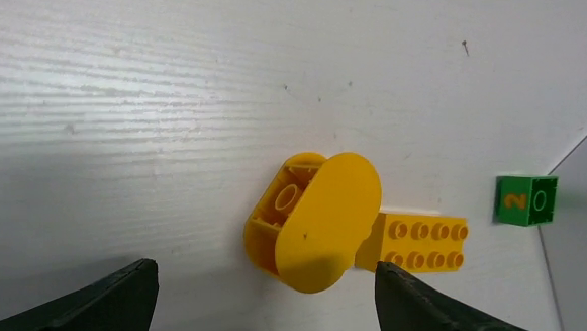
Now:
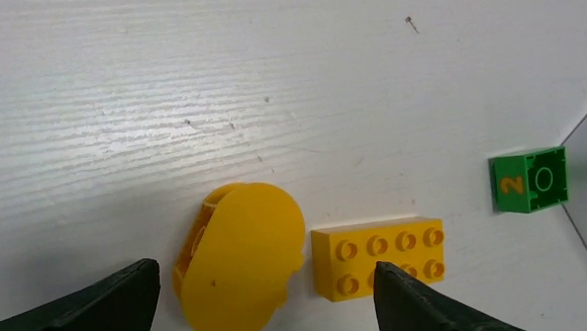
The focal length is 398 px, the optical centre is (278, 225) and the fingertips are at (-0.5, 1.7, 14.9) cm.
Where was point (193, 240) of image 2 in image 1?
[276, 197]
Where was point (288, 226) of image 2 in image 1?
[369, 197]
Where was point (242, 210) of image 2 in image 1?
[340, 173]
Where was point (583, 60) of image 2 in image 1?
[571, 111]
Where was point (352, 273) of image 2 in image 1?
[397, 251]
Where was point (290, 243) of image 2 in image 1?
[367, 213]
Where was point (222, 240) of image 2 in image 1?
[320, 197]
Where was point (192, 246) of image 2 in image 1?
[275, 202]
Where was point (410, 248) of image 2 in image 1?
[443, 238]
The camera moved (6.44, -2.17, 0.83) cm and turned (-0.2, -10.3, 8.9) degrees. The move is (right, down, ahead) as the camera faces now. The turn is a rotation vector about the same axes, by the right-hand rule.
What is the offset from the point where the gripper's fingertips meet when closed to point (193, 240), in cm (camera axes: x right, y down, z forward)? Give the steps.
Same point in image 1: (276, 197)
Lens distortion: small
Without the rotation = (276, 197) rotated by (0.2, 10.3, -8.9) degrees = (343, 190)
Shift in x = 343 - 193 = 150 px
Pixels from centre = 343 - 278 = 65 px
Depth = (focal length × move right - pixels from centre × move ahead) / shift = (398 × 6.44 - 65 × 0.83) / 150 = (2563.12 - 53.95) / 150 = 2509.17 / 150 = 16.7 cm
Right of the camera = (x - centre x) × depth / focal length = (193 - 278) × 16.7 / 398 = -3.6 cm
Down from the camera = (y - centre y) × depth / focal length = (240 - 225) × 16.7 / 398 = 0.6 cm
Offset = (right, down, depth) - fingertips = (-3.6, 0.6, 16.7) - (-0.5, 1.7, 14.9) = (-3.1, -1.1, 1.8) cm
Is that point where the fingertips would close? no
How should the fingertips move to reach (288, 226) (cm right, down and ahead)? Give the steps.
Same point in image 1: (369, 197)
Lens distortion: small
Without the rotation = (369, 197) rotated by (0.2, 10.3, -8.9) degrees = (442, 174)
Shift in x = 442 - 288 = 154 px
Pixels from centre = 442 - 278 = 164 px
Depth = (focal length × move right - pixels from centre × move ahead) / shift = (398 × 6.44 - 164 × 0.83) / 154 = (2563.12 - 136.12) / 154 = 2427 / 154 = 15.8 cm
Right of the camera = (x - centre x) × depth / focal length = (288 - 278) × 15.8 / 398 = 0.4 cm
Down from the camera = (y - centre y) × depth / focal length = (226 - 225) × 15.8 / 398 = 0.0 cm
Offset = (right, down, depth) - fingertips = (0.4, 0.0, 15.8) - (-0.5, 1.7, 14.9) = (0.9, -1.7, 0.9) cm
Is that point where the fingertips would close? no
